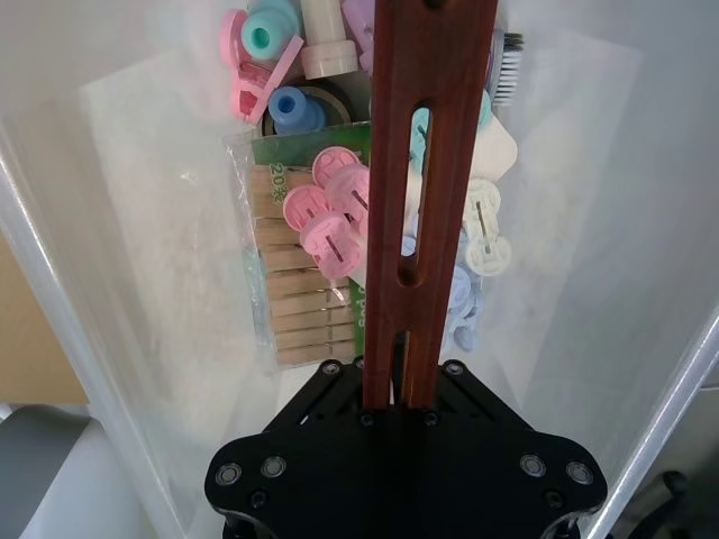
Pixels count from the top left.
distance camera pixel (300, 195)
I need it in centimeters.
It's roughly 22.1 centimeters from the lens.
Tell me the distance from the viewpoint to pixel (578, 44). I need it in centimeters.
21.7 centimeters from the camera.
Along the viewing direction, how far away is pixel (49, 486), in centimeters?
The depth is 41.5 centimeters.
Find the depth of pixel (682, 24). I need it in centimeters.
The depth is 21.1 centimeters.
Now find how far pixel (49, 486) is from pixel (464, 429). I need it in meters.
Just about 0.466 meters.
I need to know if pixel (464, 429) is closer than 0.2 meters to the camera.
yes
